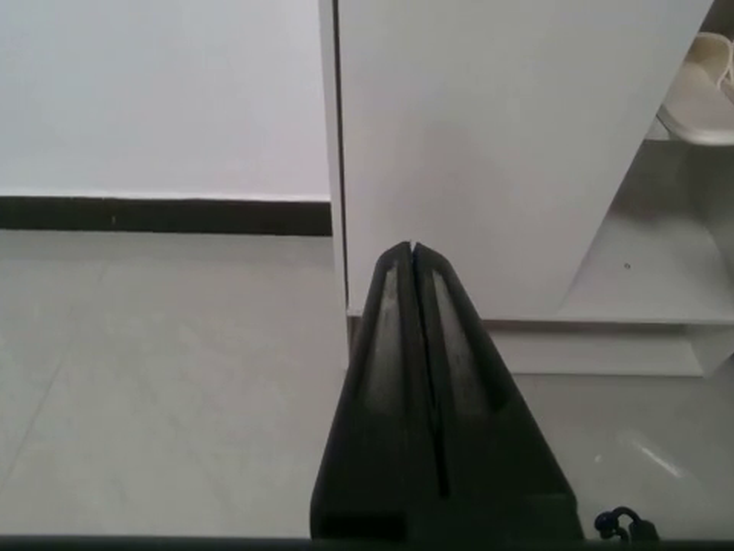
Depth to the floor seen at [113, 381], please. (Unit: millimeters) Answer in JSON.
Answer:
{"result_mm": 686}
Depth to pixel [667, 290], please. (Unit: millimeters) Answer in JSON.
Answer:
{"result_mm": 610}
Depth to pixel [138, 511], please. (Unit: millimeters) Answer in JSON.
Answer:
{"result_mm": 586}
